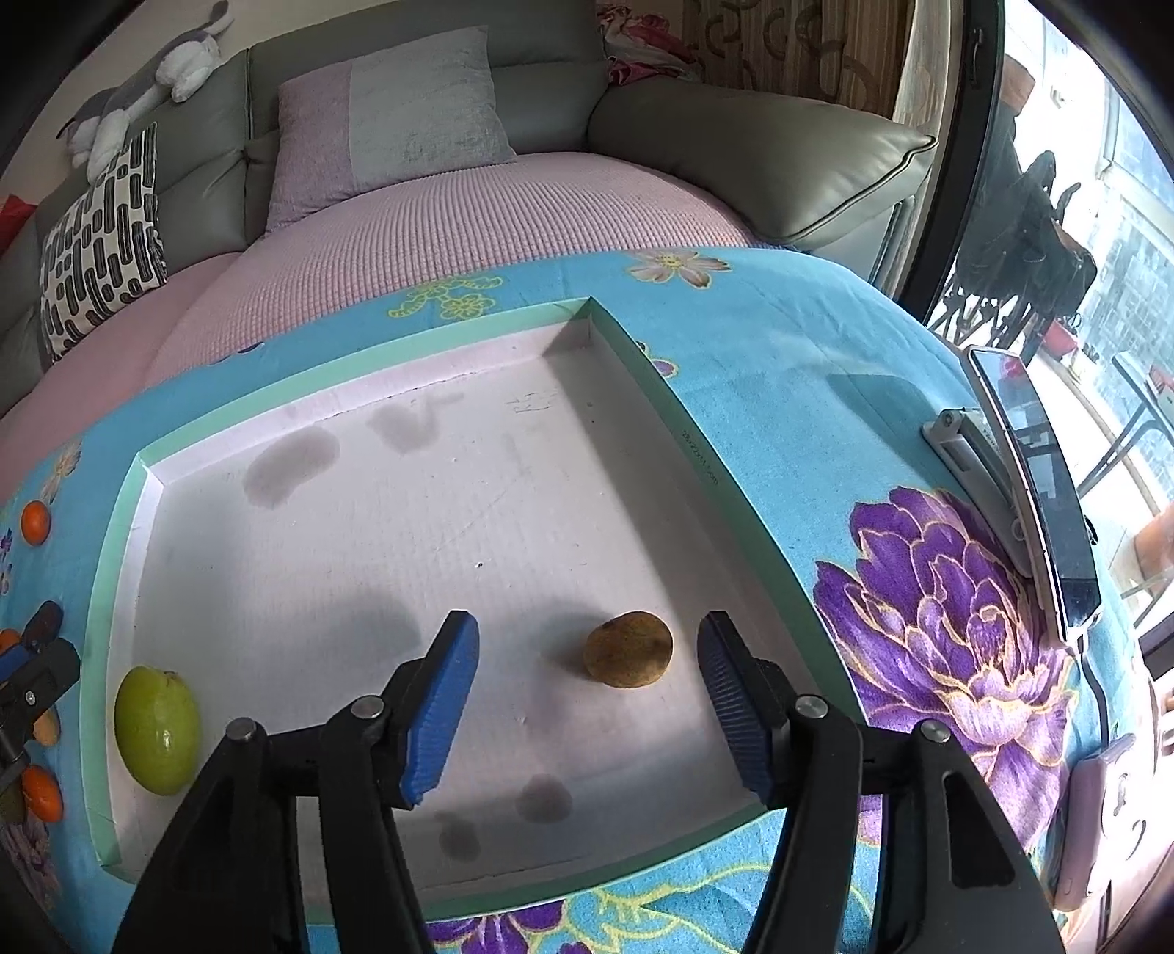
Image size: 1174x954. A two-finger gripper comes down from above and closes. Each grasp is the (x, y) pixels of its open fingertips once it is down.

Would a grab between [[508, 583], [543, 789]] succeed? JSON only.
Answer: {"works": false, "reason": "misses"}

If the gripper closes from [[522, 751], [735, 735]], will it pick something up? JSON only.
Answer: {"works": false, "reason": "misses"}

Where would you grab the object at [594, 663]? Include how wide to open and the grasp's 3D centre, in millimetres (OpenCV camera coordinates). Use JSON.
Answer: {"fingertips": [[619, 597], [632, 724]], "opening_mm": 42, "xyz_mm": [13, 47, 131]}

